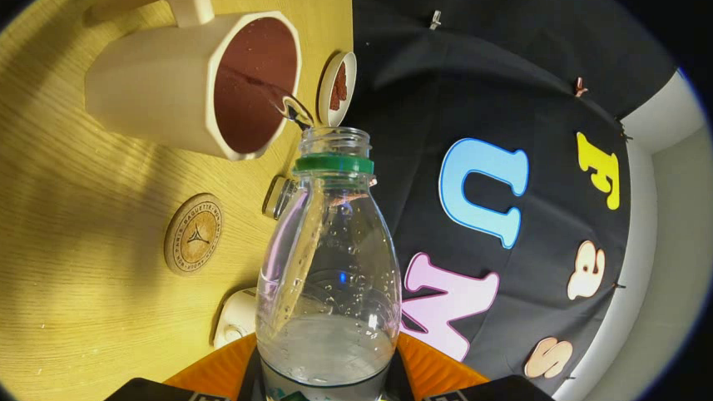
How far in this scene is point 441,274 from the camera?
2.195 ft

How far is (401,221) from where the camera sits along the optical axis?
699 mm

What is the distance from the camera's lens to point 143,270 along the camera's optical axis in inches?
7.19

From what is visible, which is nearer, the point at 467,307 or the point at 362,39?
the point at 467,307

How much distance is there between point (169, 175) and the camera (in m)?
0.198

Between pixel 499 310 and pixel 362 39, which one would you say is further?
pixel 362 39

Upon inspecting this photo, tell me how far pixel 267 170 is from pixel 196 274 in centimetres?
21.5

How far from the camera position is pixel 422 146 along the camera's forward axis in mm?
752

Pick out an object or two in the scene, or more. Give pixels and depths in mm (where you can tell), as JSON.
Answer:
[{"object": "small dish", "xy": [337, 86]}, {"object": "bottle", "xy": [327, 282], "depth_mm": 91}, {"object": "cup", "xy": [195, 86]}, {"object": "coaster", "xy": [193, 233], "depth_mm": 250}]

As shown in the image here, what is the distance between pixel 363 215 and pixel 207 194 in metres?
0.234

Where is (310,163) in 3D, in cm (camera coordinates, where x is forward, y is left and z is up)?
(10.0, 1.7, 1.6)

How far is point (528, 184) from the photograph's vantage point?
2.413 feet

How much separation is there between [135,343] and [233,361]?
0.201 m

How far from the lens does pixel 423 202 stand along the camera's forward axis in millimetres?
712

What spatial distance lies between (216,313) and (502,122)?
3.151ft

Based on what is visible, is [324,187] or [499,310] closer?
[324,187]

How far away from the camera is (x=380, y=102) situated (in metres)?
0.793

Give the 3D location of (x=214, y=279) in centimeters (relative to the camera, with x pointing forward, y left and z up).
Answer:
(31.7, 19.0, -12.2)
